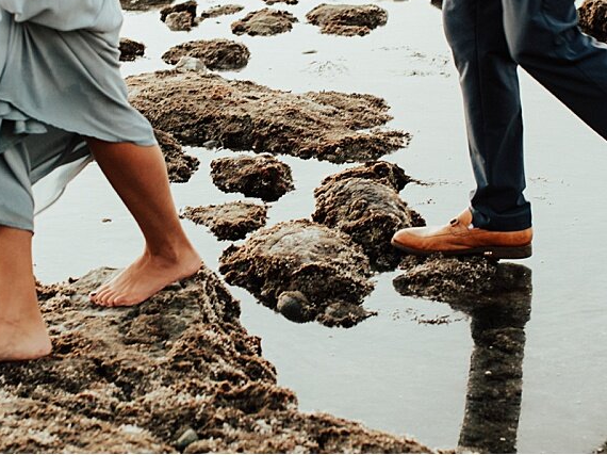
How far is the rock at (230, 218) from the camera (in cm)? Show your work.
Opposite edges: (182, 217), (267, 206)
True size: about 25.4 cm
Size in pixels = sqrt((267 - 182)^2 + (217 - 206)^2) = 86 px
Focal length: about 1340 px
Distance from the camera = focal length * true size / size in pixels = 1340 * 25.4 / 86 = 395.8 cm
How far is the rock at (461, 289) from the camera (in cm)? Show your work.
Opposite edges: (392, 285), (528, 285)
True size: about 36.4 cm
Size in pixels = 528 - 392 = 136 px
Distance from the camera = focal length * true size / size in pixels = 1340 * 36.4 / 136 = 358.6 cm
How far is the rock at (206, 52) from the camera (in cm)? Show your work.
Opposite edges: (161, 56), (250, 55)
True size: about 36.1 cm
Size in pixels = sqrt((250 - 161)^2 + (56 - 55)^2) = 89 px
Distance from the camera = focal length * true size / size in pixels = 1340 * 36.1 / 89 = 543.5 cm
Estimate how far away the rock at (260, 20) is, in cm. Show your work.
Opposite edges: (233, 22), (296, 22)
True size: about 27.5 cm
Size in pixels = 296 - 233 = 63 px
Distance from the camera = focal length * true size / size in pixels = 1340 * 27.5 / 63 = 584.9 cm
